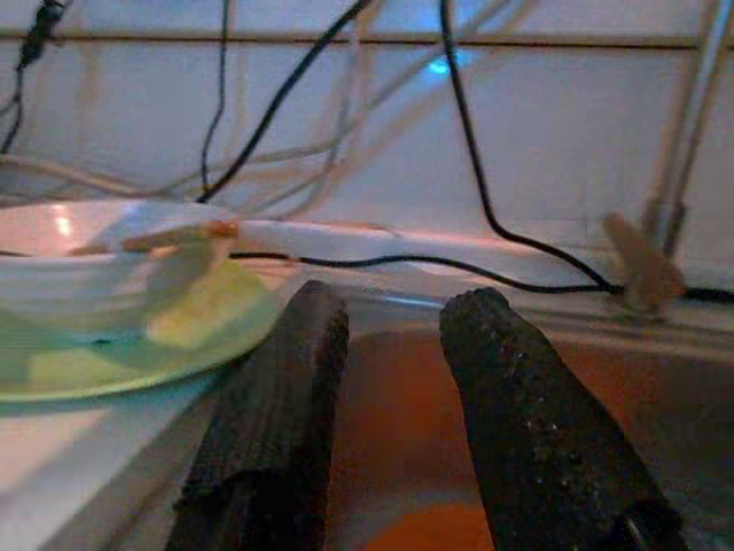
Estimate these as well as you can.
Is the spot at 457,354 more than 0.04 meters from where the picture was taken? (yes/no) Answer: yes
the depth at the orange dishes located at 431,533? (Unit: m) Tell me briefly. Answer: Close to 0.334 meters.
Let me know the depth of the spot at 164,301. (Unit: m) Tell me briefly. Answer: 0.276 meters from the camera.
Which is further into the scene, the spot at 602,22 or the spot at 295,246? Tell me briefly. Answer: Probably the spot at 295,246.
